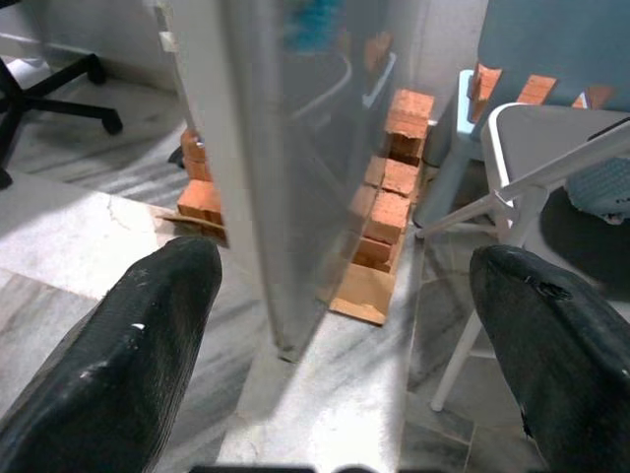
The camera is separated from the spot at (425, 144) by 1086 mm.
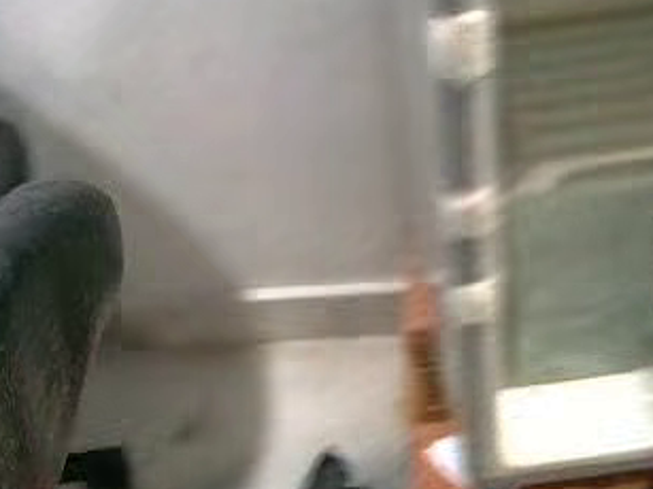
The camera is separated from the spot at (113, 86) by 1022 mm.
